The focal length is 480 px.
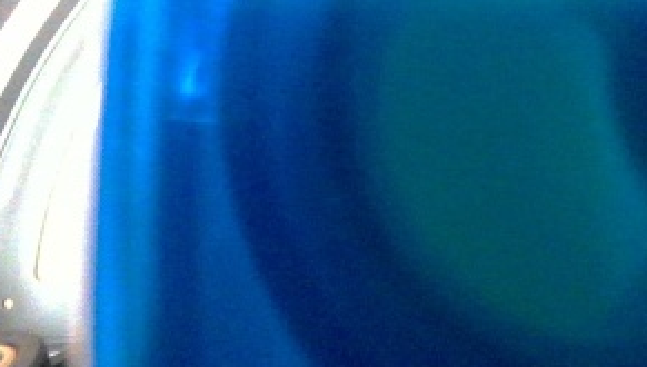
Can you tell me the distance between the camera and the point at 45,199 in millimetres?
193

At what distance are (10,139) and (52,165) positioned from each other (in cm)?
2.0

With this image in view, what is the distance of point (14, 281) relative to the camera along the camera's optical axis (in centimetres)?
18.8

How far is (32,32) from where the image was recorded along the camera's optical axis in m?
0.196

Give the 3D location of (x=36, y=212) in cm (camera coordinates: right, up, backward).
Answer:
(-11.1, -1.1, -19.3)

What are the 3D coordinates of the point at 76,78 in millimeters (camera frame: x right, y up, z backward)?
(-100, 43, -200)

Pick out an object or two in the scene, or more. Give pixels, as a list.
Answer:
- blue translucent cup (456, 172)

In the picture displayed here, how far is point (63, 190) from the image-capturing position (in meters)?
0.194

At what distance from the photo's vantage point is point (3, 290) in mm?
188

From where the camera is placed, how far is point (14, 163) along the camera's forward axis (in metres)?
0.196

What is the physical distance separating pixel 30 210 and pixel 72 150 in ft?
0.091

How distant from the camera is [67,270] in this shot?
7.41 inches

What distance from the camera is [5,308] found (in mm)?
187
